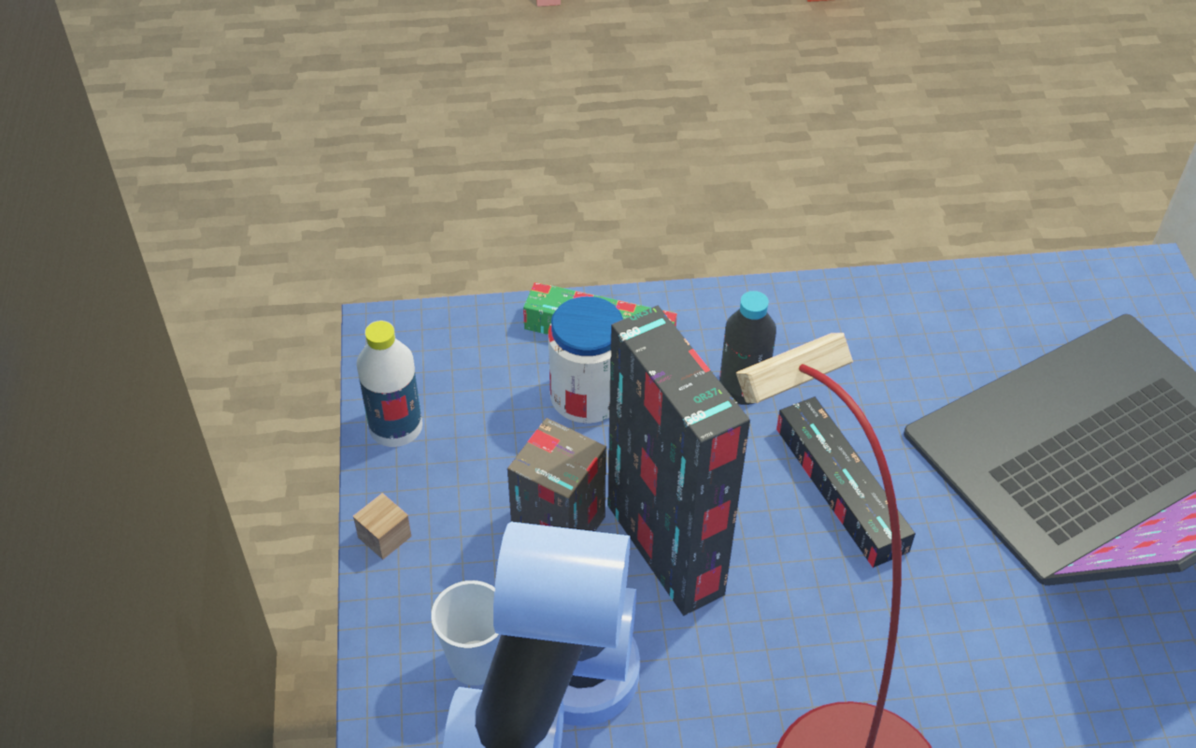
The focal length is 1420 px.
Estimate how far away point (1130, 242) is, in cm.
299.7
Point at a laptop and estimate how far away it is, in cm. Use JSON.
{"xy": [1079, 457], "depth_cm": 157.0}
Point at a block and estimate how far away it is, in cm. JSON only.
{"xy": [382, 525], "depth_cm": 147.2}
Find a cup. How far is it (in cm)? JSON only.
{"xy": [466, 625], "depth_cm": 140.8}
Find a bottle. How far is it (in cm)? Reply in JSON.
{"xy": [389, 387], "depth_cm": 150.9}
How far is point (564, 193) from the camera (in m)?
3.084
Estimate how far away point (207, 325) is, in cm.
283.0
